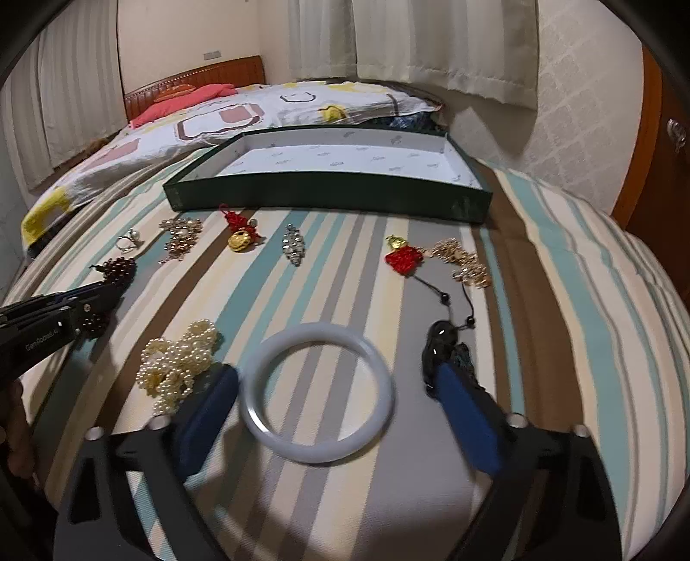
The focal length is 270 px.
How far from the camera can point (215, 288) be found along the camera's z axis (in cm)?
16.3

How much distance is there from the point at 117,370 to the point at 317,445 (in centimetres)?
13.2

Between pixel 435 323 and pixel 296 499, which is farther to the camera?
pixel 435 323

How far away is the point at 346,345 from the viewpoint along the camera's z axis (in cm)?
13.1

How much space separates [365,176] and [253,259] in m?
0.107

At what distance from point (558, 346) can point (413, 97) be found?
3.229 feet

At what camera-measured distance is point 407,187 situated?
0.637 feet

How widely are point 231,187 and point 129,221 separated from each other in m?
0.167

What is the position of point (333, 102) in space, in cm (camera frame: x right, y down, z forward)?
(-1.1, -60.9, 66.8)

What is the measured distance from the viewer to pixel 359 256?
0.180 meters

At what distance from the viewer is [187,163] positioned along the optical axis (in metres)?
0.370

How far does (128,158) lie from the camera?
0.436 m

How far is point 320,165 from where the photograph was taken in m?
0.300

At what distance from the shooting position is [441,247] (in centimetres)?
18.0

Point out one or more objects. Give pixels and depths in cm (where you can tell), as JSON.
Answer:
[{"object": "pearl strand", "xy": [181, 363]}, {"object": "green box", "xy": [328, 194], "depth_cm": 21.3}, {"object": "white bangle", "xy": [317, 393]}, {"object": "black pendant", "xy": [440, 350], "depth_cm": 11.9}]

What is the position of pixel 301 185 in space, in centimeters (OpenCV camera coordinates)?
(-3.0, -9.4, 20.9)

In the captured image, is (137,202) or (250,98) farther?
(250,98)

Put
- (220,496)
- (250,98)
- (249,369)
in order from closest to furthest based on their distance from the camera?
(220,496), (249,369), (250,98)
